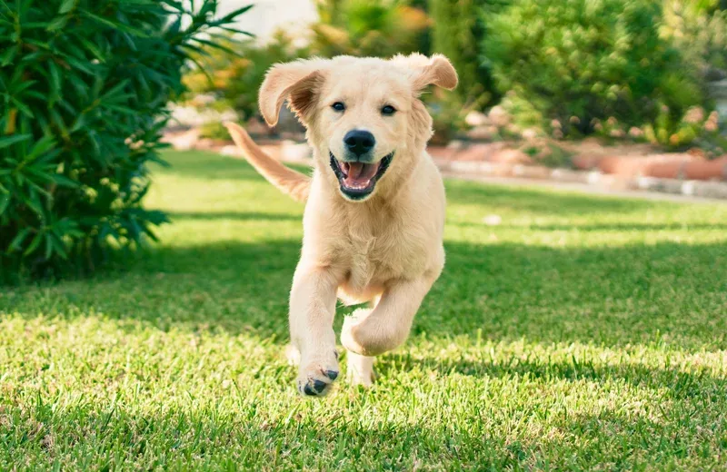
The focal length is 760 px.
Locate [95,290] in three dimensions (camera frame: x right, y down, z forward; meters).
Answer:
(-1.93, 0.39, 5.47)

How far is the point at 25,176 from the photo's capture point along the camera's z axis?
4910 millimetres

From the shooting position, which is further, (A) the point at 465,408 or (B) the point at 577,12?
(B) the point at 577,12

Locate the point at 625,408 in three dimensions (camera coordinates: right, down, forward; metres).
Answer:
(1.02, 0.67, 2.95)

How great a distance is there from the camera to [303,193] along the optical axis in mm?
4344

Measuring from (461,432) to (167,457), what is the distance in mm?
1038

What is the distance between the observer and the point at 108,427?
2.79 meters

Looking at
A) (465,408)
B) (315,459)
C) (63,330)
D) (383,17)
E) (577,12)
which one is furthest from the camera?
(383,17)

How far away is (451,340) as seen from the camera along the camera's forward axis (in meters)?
4.18

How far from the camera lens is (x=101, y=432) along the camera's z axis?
9.01 ft

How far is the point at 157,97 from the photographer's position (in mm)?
5883

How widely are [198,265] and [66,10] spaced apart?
265cm

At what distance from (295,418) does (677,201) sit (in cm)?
851

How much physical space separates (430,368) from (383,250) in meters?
0.76

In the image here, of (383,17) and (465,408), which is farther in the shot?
(383,17)

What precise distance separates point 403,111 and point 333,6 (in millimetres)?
20430

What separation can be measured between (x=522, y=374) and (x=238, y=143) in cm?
208

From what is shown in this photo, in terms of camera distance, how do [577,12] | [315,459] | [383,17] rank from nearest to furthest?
[315,459] → [577,12] → [383,17]

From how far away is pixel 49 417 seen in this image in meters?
2.85

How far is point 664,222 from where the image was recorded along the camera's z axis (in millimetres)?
8258

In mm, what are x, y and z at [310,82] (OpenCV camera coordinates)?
(-239, -691, 3408)

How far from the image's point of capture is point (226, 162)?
1742 cm

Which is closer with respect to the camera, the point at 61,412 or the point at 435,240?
the point at 61,412
